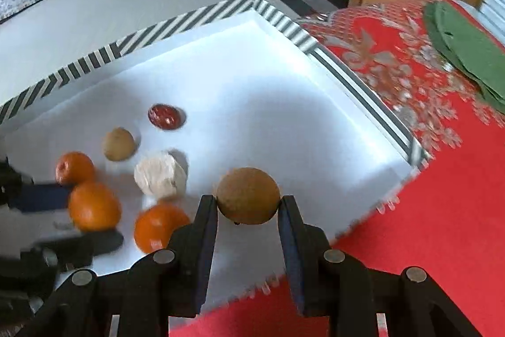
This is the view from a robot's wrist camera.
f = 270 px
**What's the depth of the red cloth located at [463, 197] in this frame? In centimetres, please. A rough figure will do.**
Roughly 17 cm.

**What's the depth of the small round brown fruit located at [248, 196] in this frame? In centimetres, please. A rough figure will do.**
Roughly 11 cm.

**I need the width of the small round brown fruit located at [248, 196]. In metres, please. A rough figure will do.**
Roughly 0.03 m.

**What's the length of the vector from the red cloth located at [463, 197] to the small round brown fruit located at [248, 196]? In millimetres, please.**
Roughly 188 mm.

